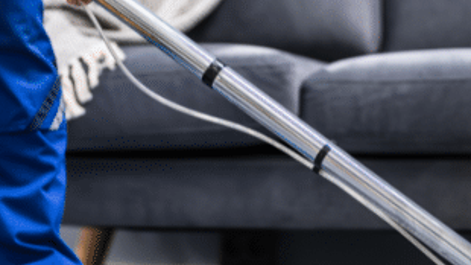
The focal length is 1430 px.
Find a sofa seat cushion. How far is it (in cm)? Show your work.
Location: (187, 90)
Endpoints: (69, 127), (321, 66)
Apparent size = sqrt((321 - 69)^2 + (127 - 66)^2) = 259 px
Actual size: about 51.8 cm
Depth = focal length * actual size / apparent size = 1430 * 51.8 / 259 = 286.0 cm
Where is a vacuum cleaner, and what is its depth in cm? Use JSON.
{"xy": [289, 133], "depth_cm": 225.5}
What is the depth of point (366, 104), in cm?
279.2
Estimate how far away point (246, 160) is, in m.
2.860
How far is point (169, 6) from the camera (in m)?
3.532
